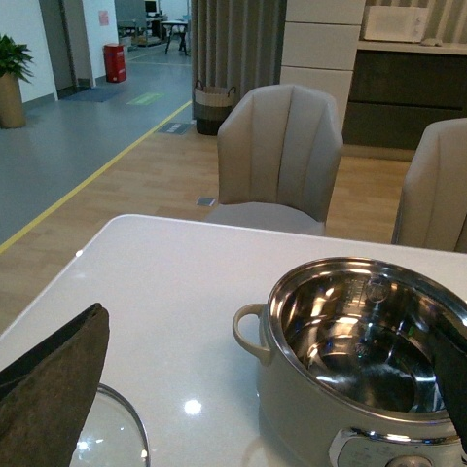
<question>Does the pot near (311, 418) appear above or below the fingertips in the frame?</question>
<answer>The pot near (311, 418) appears below the fingertips in the frame.</answer>
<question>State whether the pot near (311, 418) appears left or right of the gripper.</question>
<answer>From what I can see, right.</answer>
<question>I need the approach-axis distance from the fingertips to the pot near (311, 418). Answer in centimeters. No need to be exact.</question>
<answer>14 centimeters from the fingertips.</answer>
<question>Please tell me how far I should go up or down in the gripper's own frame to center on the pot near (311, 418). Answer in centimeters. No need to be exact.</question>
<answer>The gripper should go 24 centimeters down.</answer>
